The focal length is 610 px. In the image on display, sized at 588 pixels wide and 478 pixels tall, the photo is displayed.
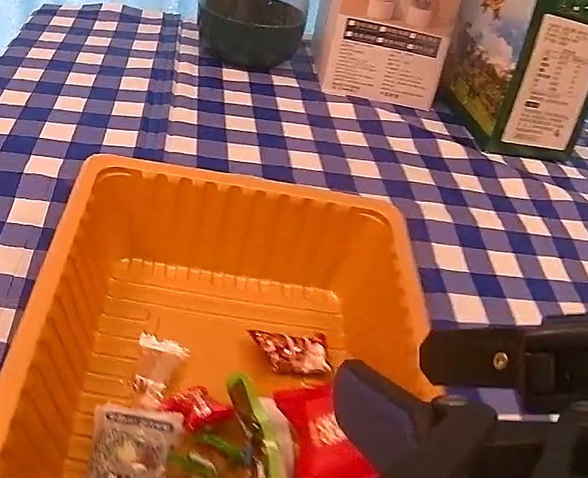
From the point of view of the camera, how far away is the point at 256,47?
2.166 ft

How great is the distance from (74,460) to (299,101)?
45.6 centimetres

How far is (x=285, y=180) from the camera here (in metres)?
0.519

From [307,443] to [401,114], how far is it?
45.6 cm

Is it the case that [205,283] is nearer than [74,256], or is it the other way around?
[74,256]

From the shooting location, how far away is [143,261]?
0.408m

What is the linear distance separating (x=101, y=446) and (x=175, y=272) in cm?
15.5

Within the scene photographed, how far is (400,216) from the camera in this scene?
1.350ft

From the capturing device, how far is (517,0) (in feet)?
1.861

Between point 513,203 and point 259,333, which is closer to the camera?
point 259,333

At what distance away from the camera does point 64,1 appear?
38.15 inches

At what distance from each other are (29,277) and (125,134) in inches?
7.48

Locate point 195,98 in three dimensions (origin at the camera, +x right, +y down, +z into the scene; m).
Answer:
(-0.096, -0.142, 0.597)

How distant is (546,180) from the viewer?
2.089 ft

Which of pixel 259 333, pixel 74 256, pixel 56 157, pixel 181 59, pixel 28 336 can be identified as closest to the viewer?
pixel 28 336

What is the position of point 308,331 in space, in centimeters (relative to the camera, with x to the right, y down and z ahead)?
(1.1, 6.1, 40.2)

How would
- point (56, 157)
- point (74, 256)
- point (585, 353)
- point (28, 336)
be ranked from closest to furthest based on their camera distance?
point (585, 353), point (28, 336), point (74, 256), point (56, 157)

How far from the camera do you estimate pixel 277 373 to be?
1.198ft

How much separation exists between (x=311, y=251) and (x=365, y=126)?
25.4 centimetres

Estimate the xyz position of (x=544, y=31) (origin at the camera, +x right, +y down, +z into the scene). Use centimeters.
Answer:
(26.5, -20.4, 56.3)

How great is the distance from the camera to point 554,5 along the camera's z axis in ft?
1.789

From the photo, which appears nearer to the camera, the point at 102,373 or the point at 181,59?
the point at 102,373

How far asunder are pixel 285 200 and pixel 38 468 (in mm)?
228
